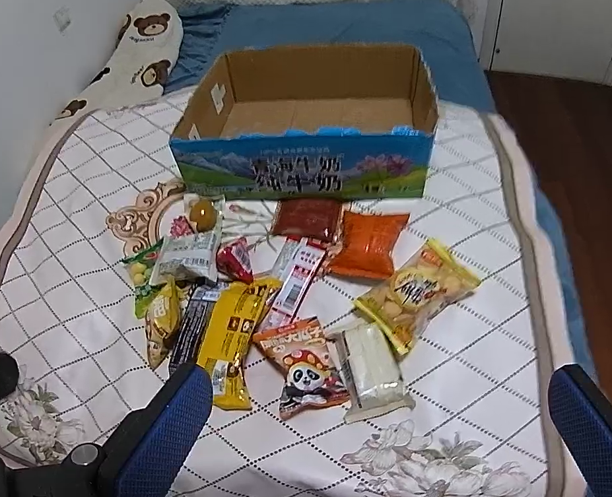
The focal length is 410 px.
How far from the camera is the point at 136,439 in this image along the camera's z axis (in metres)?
0.094

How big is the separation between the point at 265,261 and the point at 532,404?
345mm

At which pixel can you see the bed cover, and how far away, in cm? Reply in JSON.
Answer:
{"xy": [53, 225], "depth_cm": 50.5}

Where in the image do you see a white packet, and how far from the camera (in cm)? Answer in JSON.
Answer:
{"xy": [376, 373], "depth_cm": 38.4}

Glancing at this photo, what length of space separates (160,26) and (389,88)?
4.354 feet

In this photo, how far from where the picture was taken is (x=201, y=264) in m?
0.440

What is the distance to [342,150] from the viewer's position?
1.540 ft

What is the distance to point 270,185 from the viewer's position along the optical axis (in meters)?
0.515

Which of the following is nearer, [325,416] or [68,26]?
[325,416]

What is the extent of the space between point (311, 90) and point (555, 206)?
1195 millimetres

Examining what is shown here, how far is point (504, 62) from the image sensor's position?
6.146ft

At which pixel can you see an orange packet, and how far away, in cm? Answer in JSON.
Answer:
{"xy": [370, 235], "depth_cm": 47.0}

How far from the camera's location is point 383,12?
59.76 inches

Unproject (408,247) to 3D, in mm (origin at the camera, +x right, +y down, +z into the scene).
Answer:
(126, -1, 493)

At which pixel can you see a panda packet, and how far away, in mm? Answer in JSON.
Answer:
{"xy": [307, 370], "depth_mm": 394}

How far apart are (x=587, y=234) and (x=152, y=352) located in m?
1.514

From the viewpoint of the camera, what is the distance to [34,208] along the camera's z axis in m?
0.519

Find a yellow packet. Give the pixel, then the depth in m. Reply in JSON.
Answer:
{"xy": [234, 327], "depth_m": 0.413}

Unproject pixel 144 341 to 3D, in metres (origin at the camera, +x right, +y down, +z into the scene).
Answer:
(-0.183, 0.101, 0.423)

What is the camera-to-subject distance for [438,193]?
539 millimetres

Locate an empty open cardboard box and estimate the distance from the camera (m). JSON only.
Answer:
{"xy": [304, 156], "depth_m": 0.479}

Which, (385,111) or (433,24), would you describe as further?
(433,24)

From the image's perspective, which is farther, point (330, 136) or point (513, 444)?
point (330, 136)
